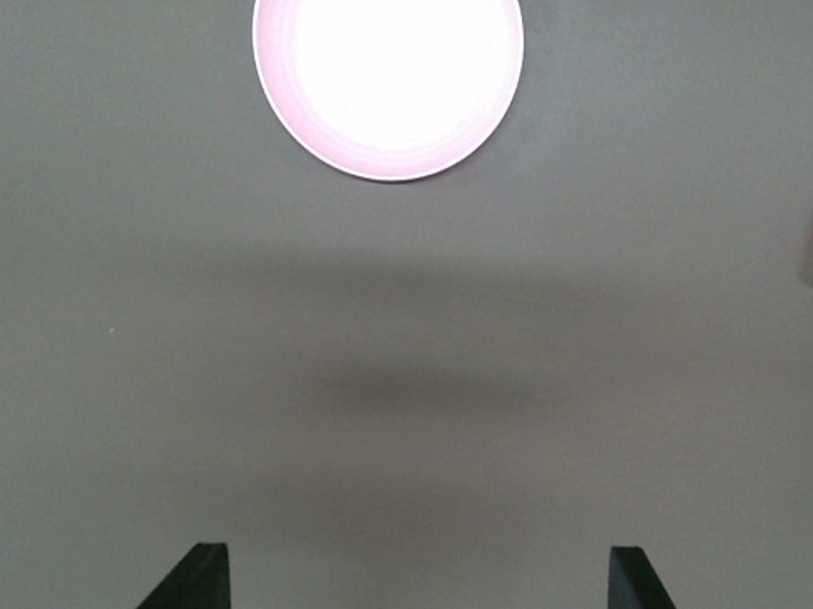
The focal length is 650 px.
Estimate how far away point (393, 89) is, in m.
0.493
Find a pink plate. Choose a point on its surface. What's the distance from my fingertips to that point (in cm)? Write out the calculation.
Where the fingertips would meet: at (421, 558), depth: about 16.4 cm
Pink plate: at (388, 29), depth: about 48.3 cm
Forward = object depth - fingertip depth = 48.3 - 16.4 = 31.9 cm
Right of the fingertips: about -4.5 cm
Down from the fingertips: about -27.7 cm
Straight-line distance = sqrt(forward^2 + right^2 + down^2) = sqrt(31.9^2 + (-4.5)^2 + (-27.7)^2) = 42.5 cm
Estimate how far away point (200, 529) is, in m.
0.588
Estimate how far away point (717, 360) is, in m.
0.563
